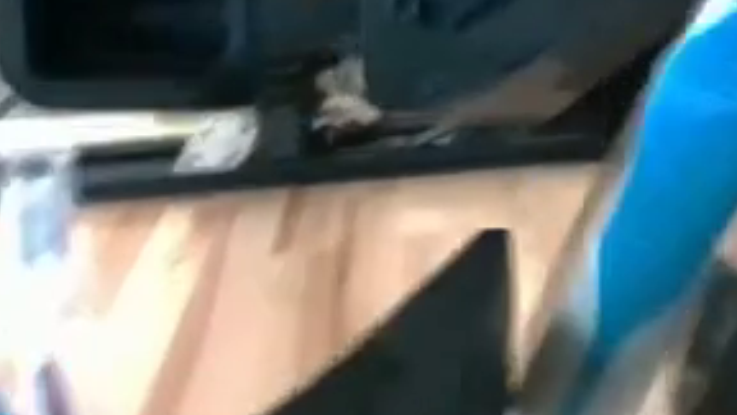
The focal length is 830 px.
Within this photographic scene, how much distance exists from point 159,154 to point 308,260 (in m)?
0.179

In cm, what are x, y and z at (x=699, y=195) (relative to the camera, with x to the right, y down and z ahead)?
(3.3, -0.1, 8.0)

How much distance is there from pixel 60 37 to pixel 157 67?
18 millimetres

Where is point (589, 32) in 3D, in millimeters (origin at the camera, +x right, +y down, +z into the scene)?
(34, -27, 123)

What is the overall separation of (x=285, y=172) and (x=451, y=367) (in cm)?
59.5

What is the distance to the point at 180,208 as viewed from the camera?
0.657 metres

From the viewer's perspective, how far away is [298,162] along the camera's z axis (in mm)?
660

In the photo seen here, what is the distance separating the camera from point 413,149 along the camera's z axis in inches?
26.32

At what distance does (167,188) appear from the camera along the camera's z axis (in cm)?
66.2

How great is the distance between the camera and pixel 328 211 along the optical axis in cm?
63.4

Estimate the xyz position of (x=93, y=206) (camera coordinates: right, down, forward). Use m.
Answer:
(-0.204, -0.004, 0.672)

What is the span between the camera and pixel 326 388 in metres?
0.069

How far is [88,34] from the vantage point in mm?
162

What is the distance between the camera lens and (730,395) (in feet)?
0.249

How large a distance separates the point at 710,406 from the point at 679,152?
2.6 cm

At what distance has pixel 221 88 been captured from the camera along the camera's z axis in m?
0.161

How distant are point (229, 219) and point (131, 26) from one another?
18.81 inches
